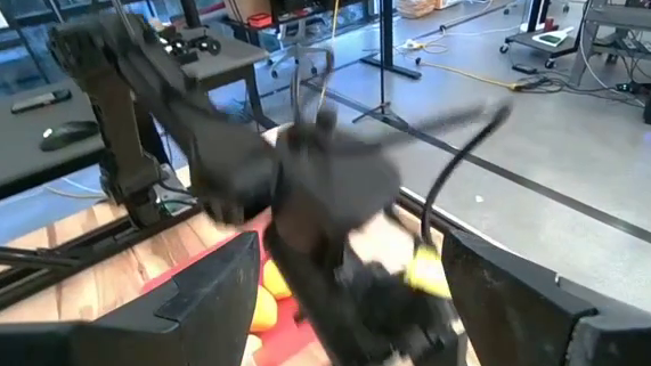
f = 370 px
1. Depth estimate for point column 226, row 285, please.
7.6 cm
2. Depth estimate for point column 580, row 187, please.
193.3 cm
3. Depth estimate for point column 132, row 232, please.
66.2 cm
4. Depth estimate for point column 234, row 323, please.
8.2 cm
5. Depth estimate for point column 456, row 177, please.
211.9 cm
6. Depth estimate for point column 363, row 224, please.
20.5 cm
